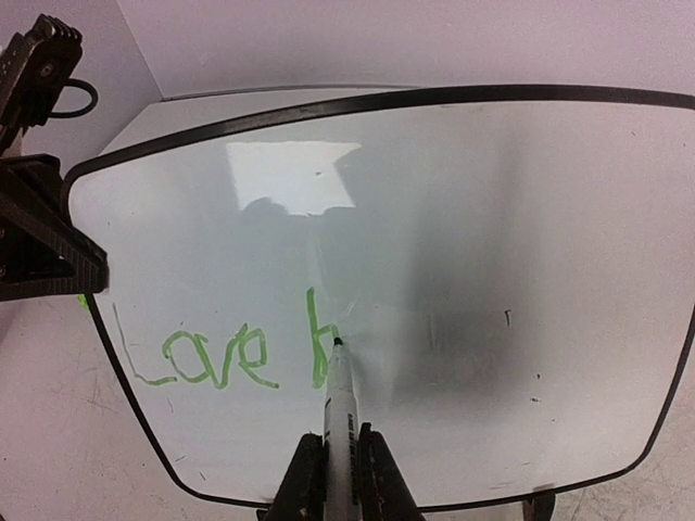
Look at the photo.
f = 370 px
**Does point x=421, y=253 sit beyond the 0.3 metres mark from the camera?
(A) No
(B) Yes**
A

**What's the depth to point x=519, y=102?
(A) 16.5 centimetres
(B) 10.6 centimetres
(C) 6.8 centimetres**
B

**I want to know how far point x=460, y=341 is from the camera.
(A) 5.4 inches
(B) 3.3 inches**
A

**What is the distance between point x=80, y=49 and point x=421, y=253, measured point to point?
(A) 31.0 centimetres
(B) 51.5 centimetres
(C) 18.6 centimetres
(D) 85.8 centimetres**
C

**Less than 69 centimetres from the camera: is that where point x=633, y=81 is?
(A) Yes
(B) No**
A

